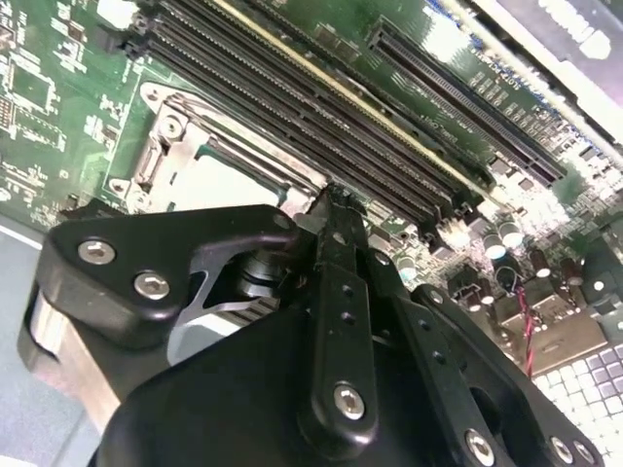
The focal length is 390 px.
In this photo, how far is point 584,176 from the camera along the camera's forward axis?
15.3 centimetres

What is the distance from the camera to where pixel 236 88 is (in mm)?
147

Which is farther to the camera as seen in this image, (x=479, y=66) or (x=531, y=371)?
(x=531, y=371)

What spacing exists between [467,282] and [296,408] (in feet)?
0.487

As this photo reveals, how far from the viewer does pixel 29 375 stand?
0.577ft

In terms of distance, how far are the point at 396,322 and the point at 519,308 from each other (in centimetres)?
12.9

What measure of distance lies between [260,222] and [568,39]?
0.246 ft

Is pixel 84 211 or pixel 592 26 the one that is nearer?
pixel 592 26

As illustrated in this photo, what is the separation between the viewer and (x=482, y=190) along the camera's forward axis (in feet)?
0.466

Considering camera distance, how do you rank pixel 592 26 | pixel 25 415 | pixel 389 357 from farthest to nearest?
1. pixel 25 415
2. pixel 389 357
3. pixel 592 26

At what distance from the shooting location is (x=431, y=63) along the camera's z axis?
0.125 m

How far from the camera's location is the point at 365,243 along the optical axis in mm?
128

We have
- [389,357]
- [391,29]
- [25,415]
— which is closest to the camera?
[389,357]

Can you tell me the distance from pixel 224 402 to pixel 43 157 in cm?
17.7

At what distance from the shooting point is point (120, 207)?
196 mm

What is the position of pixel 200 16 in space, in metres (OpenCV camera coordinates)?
(-0.037, -0.073, 0.130)

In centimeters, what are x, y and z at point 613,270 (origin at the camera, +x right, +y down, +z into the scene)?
(13.2, 1.7, 16.5)

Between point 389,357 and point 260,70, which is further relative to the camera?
point 260,70

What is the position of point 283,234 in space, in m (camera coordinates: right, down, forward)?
(-0.007, 0.001, 0.105)

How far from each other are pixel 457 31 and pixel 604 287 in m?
0.130

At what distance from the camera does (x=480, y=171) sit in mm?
148

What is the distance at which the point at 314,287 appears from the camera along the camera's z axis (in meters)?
0.092

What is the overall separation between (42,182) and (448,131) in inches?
7.59
